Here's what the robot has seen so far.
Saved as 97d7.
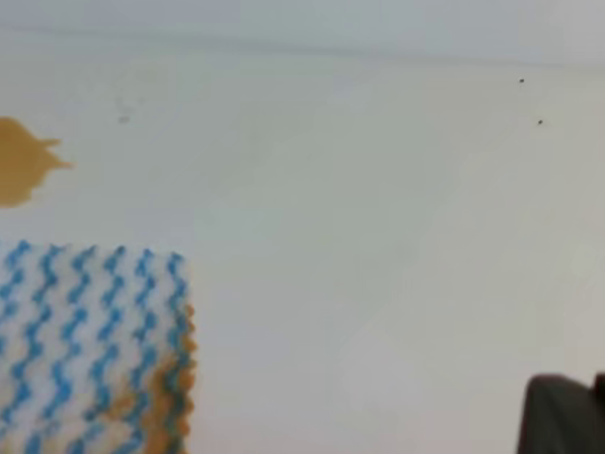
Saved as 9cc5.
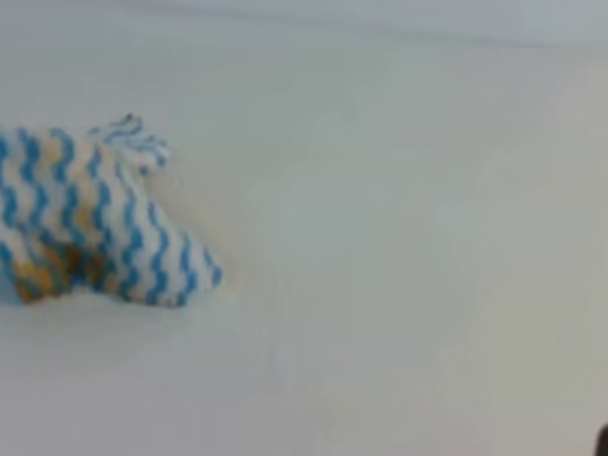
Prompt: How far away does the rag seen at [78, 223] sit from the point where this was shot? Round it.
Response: 43 cm.

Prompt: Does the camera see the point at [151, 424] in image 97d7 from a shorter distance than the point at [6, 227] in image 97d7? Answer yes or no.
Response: Yes.

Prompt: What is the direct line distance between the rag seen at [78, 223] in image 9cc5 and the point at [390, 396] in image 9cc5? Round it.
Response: 16 cm.

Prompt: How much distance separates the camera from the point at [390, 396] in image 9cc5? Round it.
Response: 43 cm.

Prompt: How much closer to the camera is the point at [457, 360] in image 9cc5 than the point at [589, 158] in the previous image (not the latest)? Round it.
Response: 10 cm.

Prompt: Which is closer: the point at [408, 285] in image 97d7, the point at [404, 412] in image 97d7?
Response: The point at [404, 412] in image 97d7.

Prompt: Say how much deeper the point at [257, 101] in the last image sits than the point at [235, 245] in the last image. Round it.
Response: 9 cm.

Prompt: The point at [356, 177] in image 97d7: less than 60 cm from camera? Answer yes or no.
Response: Yes.

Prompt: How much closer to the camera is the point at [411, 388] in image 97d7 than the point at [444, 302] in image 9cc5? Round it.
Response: 11 cm.

